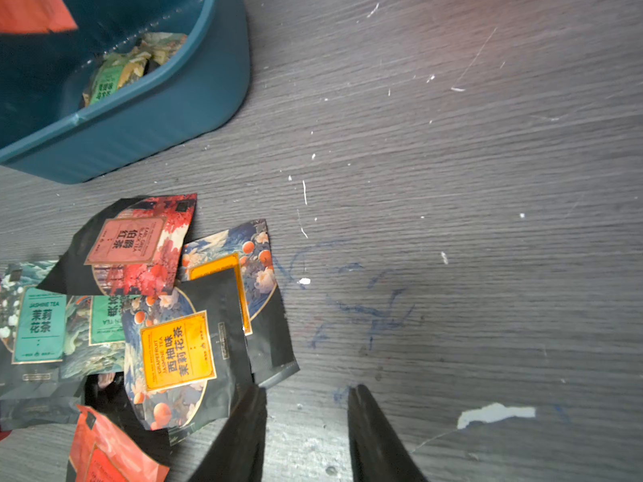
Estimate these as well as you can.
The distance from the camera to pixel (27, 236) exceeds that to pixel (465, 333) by 12.8cm.
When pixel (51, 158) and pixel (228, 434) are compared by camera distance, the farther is pixel (51, 158).
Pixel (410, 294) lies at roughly 14.9cm from the camera.
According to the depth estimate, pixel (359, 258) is 16.1cm from the camera.
